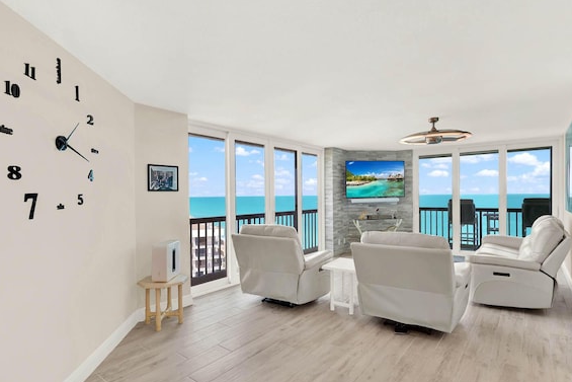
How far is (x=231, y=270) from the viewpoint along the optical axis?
4890mm

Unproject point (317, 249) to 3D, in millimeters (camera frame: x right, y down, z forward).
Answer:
(678, 1267, 6857)

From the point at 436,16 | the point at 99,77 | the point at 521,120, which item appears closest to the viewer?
the point at 436,16

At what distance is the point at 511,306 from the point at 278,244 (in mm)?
2713

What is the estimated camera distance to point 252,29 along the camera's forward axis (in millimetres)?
1988

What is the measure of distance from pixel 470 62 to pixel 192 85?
7.62 ft

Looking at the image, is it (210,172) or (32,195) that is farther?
(210,172)

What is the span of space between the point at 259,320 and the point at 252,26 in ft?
9.22

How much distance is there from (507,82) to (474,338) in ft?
7.77

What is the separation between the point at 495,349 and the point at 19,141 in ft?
12.4

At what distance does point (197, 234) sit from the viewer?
4.72 meters

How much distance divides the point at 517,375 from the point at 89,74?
4026 mm

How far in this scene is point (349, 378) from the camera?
2304mm

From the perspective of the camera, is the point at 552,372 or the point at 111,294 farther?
the point at 111,294

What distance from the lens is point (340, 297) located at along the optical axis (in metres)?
4.13

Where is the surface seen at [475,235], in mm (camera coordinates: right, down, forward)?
(4080, 962, 6829)

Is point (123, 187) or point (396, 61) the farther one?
point (123, 187)

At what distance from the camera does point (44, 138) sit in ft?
6.80

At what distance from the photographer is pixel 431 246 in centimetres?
278

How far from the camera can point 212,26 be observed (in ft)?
6.39

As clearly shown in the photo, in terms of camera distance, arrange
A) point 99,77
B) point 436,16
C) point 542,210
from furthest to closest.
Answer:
point 542,210 > point 99,77 > point 436,16

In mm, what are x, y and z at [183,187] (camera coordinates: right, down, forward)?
(-1258, -35, 3962)

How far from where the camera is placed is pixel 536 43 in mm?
2152
